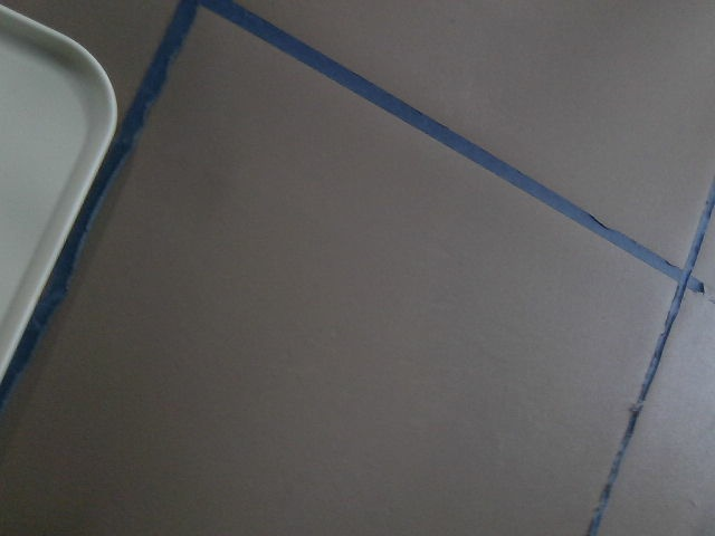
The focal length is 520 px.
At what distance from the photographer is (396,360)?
12.44 inches

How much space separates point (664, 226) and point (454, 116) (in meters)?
0.201

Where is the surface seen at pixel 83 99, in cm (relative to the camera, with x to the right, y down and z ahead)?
(-12.7, -7.9, 24.0)

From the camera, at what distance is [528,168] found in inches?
13.52

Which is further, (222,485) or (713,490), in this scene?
(713,490)

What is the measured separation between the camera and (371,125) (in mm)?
298

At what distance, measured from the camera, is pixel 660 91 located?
385 mm

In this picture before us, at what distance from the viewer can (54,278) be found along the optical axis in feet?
0.795

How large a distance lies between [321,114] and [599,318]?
0.248m

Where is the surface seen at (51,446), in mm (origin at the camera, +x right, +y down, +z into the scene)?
(-146, 84, 248)

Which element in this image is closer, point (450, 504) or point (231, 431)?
point (231, 431)

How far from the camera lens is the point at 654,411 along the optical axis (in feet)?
1.340

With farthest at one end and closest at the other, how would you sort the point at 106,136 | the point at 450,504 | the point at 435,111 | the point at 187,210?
the point at 450,504 → the point at 435,111 → the point at 187,210 → the point at 106,136

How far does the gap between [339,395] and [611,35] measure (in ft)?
1.015

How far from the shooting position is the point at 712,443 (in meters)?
0.441

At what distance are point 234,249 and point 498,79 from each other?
0.197 m

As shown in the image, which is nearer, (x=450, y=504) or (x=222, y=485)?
(x=222, y=485)

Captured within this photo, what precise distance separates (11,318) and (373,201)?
19.0cm

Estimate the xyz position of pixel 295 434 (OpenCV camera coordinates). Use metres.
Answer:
(-0.035, 0.093, 0.295)

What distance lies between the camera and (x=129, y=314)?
25.7 cm

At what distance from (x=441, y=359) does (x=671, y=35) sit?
30.0 centimetres

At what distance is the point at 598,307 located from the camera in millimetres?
377

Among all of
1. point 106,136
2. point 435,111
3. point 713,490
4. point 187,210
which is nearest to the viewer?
point 106,136
